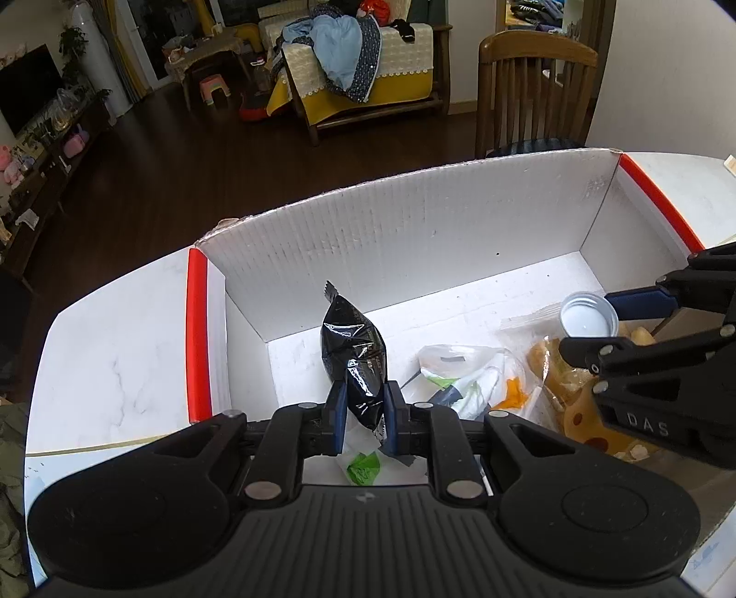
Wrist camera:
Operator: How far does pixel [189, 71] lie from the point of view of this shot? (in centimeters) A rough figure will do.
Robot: 212 centimeters.
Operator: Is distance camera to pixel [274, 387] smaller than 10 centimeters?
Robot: no
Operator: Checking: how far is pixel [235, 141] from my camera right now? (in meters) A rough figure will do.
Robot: I'd estimate 1.84 meters.
